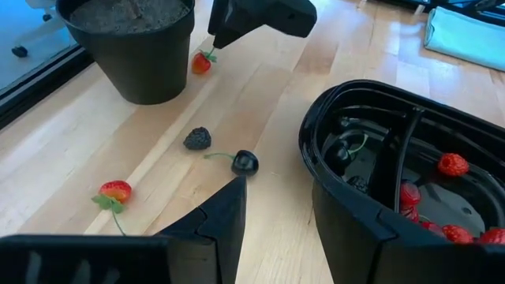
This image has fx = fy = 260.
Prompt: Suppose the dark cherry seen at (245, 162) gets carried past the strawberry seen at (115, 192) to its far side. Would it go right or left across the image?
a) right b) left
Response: b) left

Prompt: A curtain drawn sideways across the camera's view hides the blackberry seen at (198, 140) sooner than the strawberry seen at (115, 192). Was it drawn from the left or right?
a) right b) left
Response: a) right

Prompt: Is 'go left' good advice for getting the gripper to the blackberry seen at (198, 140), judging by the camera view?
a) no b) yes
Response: b) yes

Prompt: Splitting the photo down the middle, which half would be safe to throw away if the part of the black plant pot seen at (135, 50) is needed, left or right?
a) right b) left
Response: a) right

